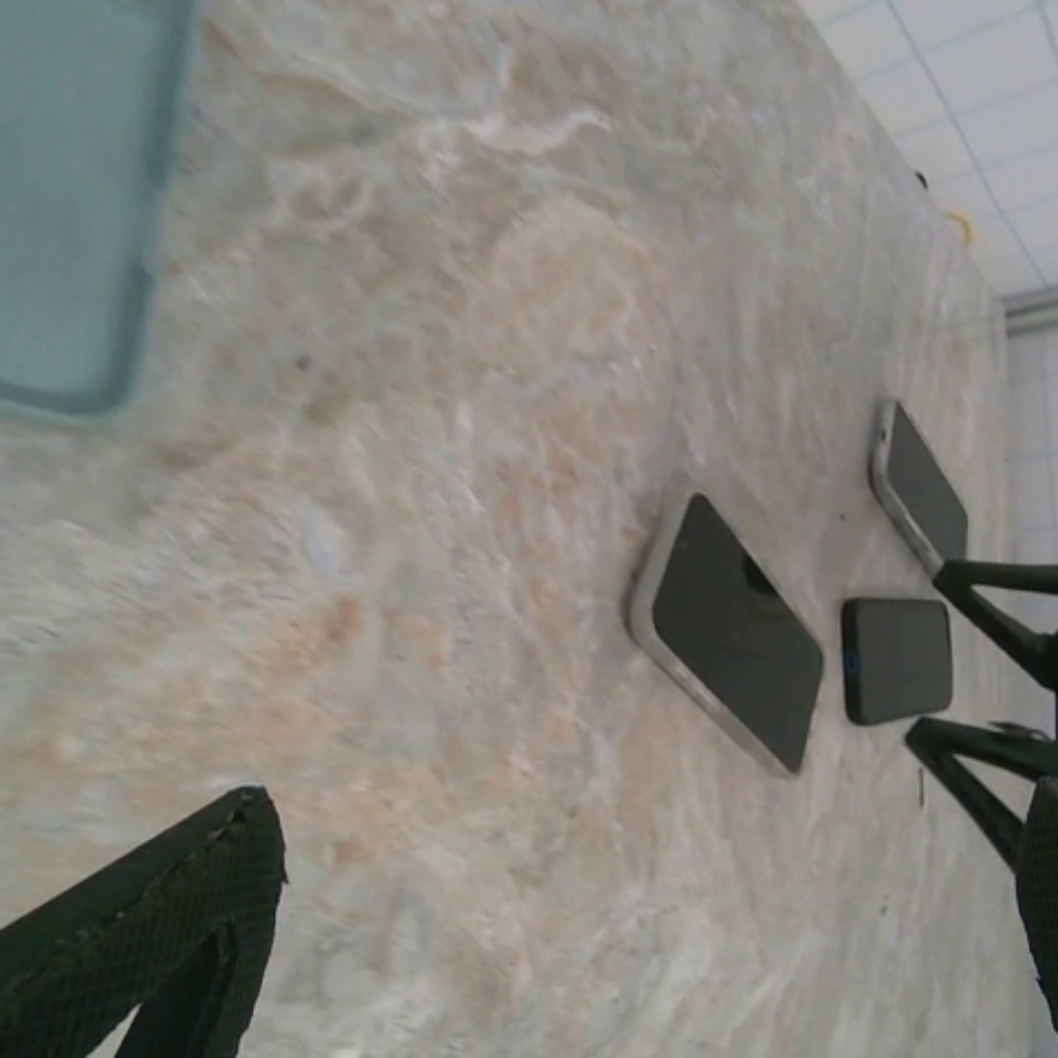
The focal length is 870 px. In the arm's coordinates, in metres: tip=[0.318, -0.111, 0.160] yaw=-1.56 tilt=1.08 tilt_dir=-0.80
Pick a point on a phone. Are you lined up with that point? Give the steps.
Phone: at (713, 618)
Going straight down, the gripper lands at: (80, 761)
Offset right in the image ≈ 0.233 m
Offset up in the image ≈ 0.043 m
Image right, in the arm's axes = (cos(yaw), sin(yaw)) = (cos(-1.56), sin(-1.56)) = (0.011, -1.000)
Image up, in the arm's axes = (-sin(yaw), cos(yaw)) = (1.000, 0.011)
Move = offset right × image right + offset up × image up = 0.233 × (0.011, -1.000) + 0.043 × (1.000, 0.011) = (0.046, -0.233) m
New position = tip + move = (0.318, -0.111) + (0.046, -0.233) = (0.364, -0.344) m
Length of the move = √(0.046² + (-0.233)²) = 0.237 m
Lined up (within 0.02 m)? 0.237 ≥ 0.02, so no
